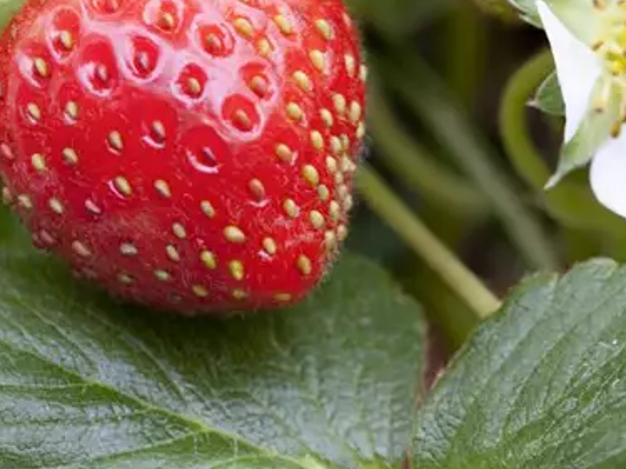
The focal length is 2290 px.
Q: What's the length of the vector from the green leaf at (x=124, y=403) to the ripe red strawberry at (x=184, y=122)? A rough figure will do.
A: 1 in
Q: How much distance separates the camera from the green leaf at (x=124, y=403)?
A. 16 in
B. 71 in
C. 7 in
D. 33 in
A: C.
